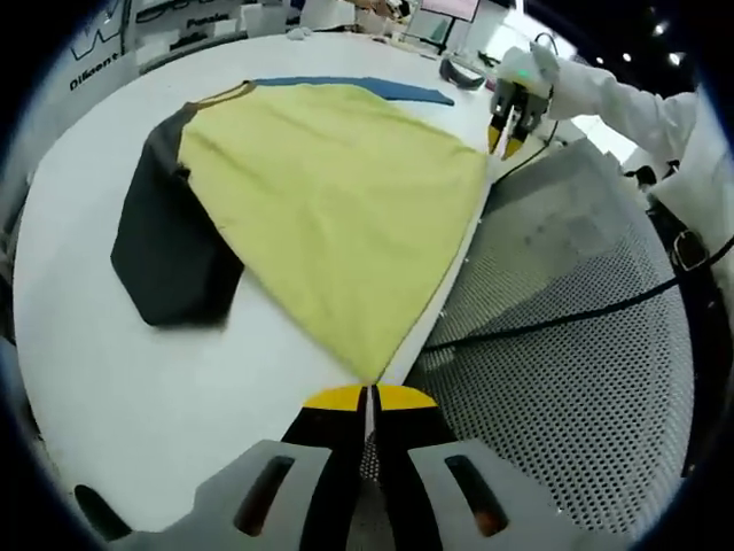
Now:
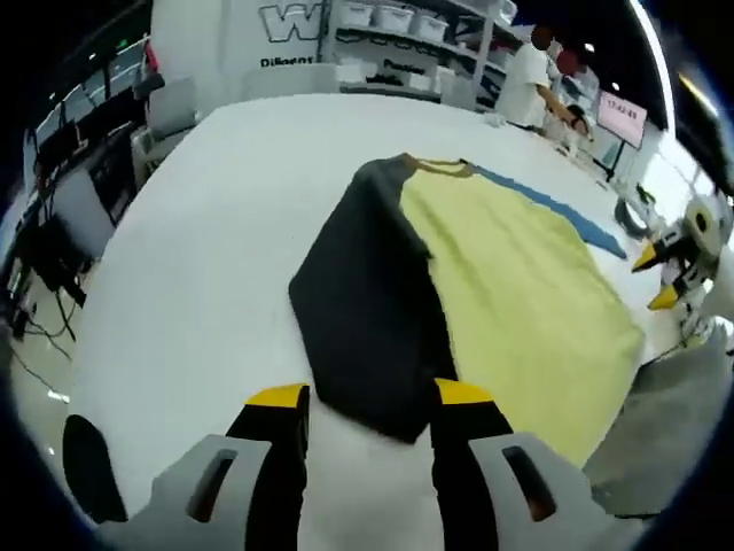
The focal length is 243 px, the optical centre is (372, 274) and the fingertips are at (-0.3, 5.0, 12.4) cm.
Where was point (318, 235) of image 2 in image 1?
[123, 209]
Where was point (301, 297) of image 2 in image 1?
[120, 260]
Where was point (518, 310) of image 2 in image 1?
[300, 174]
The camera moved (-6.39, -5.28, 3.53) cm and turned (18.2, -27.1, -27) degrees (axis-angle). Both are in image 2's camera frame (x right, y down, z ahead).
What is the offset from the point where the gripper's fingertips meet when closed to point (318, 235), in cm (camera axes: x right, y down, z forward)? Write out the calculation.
Match in image 1: (123, 209)
Lens distortion: too large to triangulate
Depth by eye ≈ 21.0 cm
Right of the camera = (x − centre x) × depth / focal length = (318 − 372) × 21.0 / 243 = -4.7 cm
Down from the camera = (y − centre y) × depth / focal length = (235 − 274) × 21.0 / 243 = -3.4 cm
Offset = (right, down, depth) − fingertips = (-4.7, -3.4, 21.0) − (-0.3, 5.0, 12.4) = (-4.4, -8.4, 8.6) cm
Would closing now pinch that exact spot? no
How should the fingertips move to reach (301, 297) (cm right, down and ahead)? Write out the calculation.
Match in image 1: (120, 260)
Lens distortion: too large to triangulate
Depth by eye ≈ 16.6 cm
Right of the camera ≈ -5.0 cm
Down from the camera ≈ 1.6 cm
Offset = (right, down, depth) − fingertips = (-5.0, 1.6, 16.6) − (-0.3, 5.0, 12.4) = (-4.7, -3.4, 4.2) cm
Would closing now pinch that exact spot? no
